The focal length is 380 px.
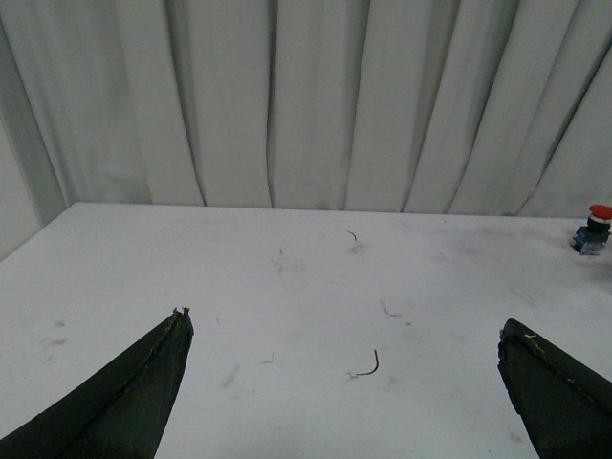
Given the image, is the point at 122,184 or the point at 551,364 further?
the point at 122,184

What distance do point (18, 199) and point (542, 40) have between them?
79.2cm

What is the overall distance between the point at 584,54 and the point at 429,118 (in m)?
0.220

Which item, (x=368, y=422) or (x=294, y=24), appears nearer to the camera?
(x=368, y=422)

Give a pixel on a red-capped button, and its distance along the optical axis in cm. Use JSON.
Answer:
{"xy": [595, 230], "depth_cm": 59.1}

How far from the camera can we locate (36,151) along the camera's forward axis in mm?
607

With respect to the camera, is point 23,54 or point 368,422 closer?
point 368,422

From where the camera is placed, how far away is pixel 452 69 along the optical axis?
1.791 ft

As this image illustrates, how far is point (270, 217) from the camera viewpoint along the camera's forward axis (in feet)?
2.220

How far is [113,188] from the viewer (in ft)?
2.264

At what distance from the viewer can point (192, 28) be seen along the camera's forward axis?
1.704 ft

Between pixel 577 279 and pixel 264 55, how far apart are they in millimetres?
558

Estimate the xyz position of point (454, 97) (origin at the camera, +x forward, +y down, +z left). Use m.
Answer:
(0.570, -0.207, -0.222)

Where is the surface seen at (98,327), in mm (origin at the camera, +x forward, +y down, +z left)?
(441, 108, 244)

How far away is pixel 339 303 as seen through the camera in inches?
19.32

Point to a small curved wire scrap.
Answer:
(377,363)

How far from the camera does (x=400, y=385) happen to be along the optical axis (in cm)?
38.5

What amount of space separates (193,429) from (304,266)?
0.274 metres

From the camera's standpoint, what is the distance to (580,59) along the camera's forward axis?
1.756 feet
